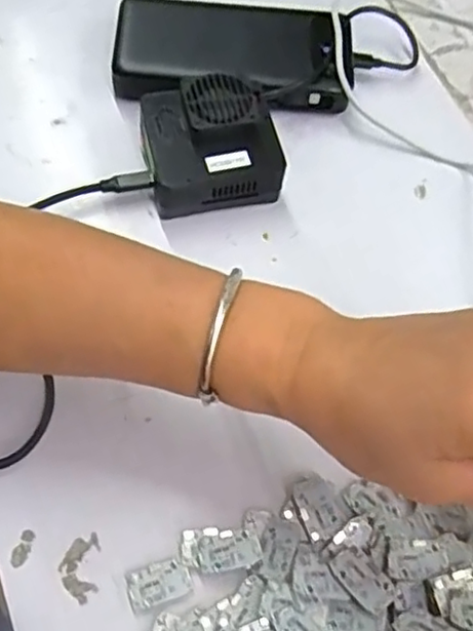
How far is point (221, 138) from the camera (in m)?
0.390
